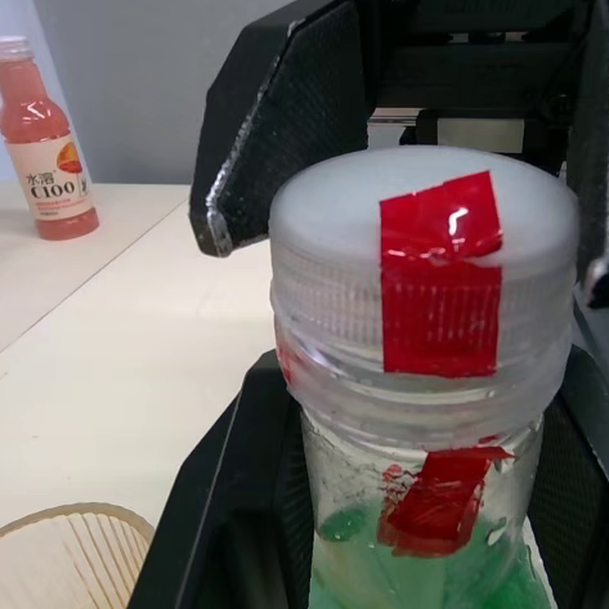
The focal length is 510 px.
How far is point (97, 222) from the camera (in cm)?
55.9
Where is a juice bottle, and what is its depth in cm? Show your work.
Position in the image: (35, 129)
Edges: (8, 146), (68, 124)
Apparent size = sqrt((68 - 8)^2 + (146 - 124)^2) = 64 px
True size: about 6.0 cm
Distance = focal length * true size / apparent size = 510 * 6.0 / 64 = 47.8 cm
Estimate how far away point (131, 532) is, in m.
0.146
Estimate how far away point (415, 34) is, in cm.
9.9
